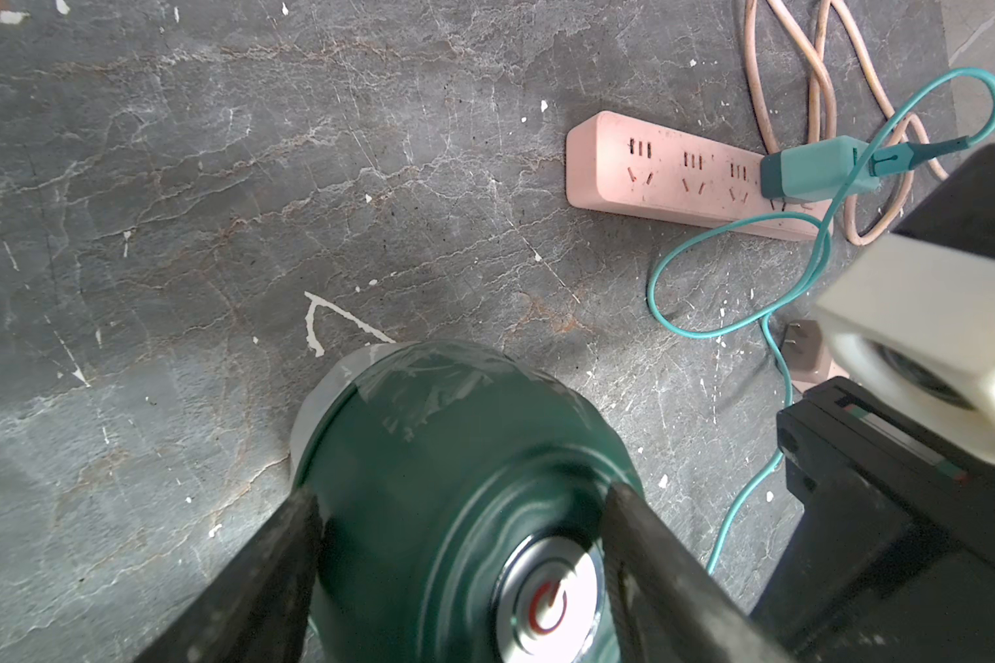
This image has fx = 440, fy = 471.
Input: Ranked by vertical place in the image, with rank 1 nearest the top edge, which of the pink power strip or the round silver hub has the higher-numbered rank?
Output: The round silver hub
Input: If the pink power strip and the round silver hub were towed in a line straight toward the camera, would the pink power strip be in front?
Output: No
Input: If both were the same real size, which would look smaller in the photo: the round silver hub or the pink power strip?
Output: The pink power strip
